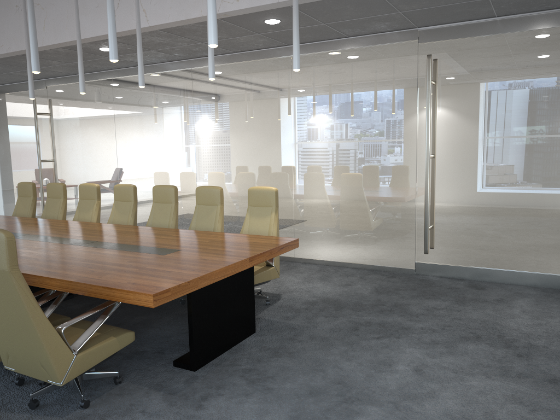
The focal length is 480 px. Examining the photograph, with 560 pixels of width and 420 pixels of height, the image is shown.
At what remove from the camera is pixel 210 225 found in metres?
6.55

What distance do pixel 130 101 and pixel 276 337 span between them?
6389mm

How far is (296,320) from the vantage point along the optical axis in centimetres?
536

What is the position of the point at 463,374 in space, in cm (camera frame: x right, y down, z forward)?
(152, 136, 401)

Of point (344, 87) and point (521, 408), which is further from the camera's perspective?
point (344, 87)

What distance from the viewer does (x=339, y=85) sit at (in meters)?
7.38

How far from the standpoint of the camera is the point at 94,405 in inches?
144

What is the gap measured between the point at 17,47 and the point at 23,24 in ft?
1.20

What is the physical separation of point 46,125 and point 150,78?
3.23 metres

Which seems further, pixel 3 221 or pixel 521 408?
pixel 3 221

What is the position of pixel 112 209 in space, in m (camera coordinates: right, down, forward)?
(-2.57, -0.01, 7.47)

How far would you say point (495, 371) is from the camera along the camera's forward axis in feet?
13.3

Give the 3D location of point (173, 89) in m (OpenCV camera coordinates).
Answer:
(-1.97, -2.22, 8.92)

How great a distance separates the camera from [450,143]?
6743 millimetres

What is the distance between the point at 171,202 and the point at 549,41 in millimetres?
5375

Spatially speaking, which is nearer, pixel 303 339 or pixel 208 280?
pixel 208 280

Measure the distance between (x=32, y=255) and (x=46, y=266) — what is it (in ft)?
1.90

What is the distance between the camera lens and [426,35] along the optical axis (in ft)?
22.0

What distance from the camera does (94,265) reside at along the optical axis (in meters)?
4.32

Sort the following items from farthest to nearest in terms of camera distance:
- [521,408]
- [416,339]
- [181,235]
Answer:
1. [181,235]
2. [416,339]
3. [521,408]

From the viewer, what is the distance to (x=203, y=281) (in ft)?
12.8

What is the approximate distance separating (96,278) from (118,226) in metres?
2.76

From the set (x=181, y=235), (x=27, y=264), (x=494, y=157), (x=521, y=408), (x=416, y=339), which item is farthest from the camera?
(x=494, y=157)
